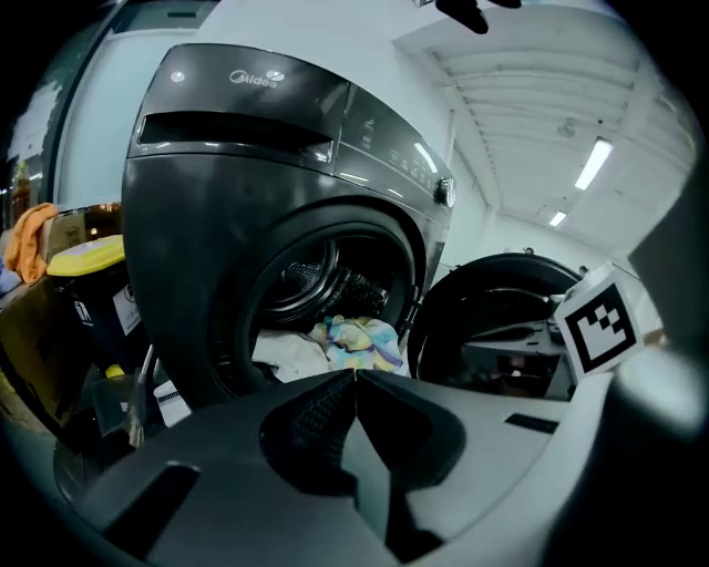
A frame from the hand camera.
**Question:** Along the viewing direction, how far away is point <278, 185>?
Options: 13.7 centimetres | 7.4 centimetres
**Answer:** 13.7 centimetres

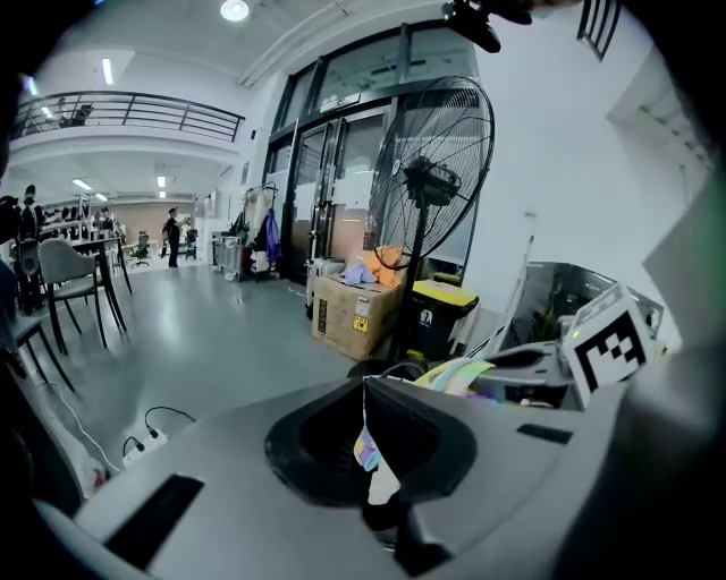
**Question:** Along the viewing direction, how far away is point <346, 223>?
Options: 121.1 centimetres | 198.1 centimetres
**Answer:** 198.1 centimetres

